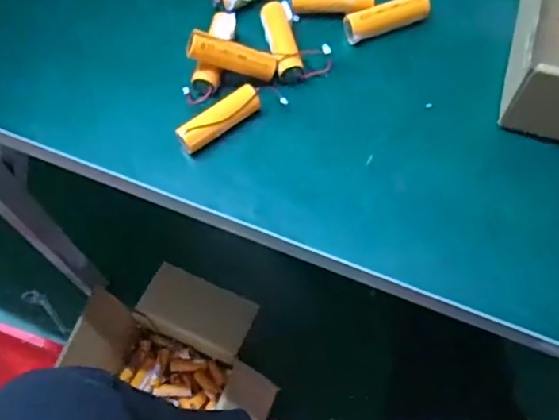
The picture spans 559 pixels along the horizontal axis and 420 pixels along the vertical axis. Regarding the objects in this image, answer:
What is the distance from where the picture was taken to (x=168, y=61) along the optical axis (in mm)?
514

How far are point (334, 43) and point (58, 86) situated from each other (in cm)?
25.0

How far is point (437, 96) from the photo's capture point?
478 millimetres

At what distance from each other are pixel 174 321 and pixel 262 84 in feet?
2.141

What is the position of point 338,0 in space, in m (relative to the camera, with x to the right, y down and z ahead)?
(0.050, -0.180, 0.505)

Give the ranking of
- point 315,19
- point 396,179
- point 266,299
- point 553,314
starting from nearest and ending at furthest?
point 553,314 < point 396,179 < point 315,19 < point 266,299

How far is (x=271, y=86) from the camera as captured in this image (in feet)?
1.585

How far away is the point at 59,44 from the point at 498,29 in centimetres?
39.6

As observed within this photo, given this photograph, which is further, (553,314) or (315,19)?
(315,19)

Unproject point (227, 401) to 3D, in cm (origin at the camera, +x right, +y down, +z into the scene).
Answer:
(-9.1, 32.9, 94.6)

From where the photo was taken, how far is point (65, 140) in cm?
47.9

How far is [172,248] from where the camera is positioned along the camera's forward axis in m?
1.010

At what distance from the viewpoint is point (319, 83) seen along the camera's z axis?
1.608 feet

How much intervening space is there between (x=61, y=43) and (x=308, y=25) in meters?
0.230

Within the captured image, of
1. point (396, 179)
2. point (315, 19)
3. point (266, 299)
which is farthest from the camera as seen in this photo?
point (266, 299)

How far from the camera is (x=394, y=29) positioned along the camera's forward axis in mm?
506

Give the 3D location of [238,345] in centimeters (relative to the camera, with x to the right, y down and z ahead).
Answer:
(-7.7, 25.0, 101.7)

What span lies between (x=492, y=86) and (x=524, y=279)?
0.543 feet

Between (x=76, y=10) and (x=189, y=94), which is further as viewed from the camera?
(x=76, y=10)

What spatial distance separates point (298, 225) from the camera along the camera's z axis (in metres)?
0.434

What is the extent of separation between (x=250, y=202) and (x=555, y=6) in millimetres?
322

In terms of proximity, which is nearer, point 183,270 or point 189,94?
point 189,94

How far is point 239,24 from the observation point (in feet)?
1.683
